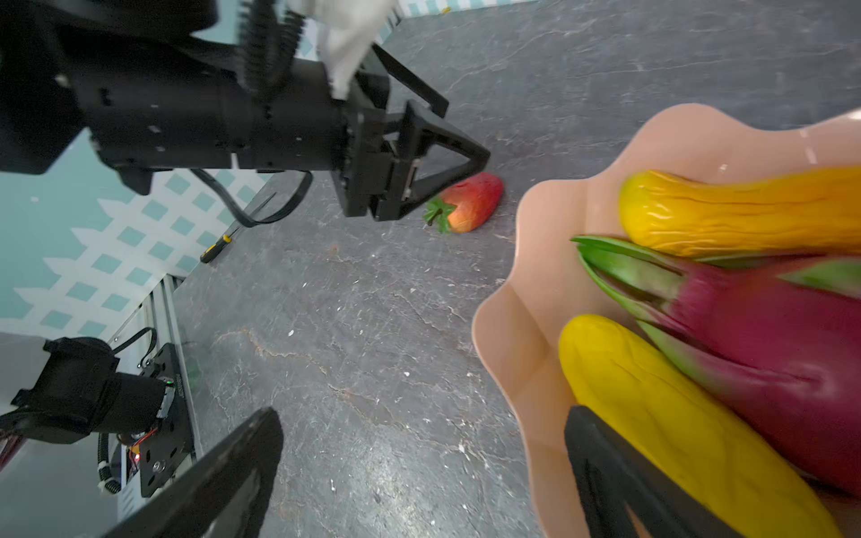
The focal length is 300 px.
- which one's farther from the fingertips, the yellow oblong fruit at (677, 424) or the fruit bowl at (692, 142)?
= fruit bowl
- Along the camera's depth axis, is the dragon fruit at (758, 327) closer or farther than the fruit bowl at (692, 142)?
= closer
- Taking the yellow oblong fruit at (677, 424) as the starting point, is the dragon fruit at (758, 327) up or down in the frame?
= up
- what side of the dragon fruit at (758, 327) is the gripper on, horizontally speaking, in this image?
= left
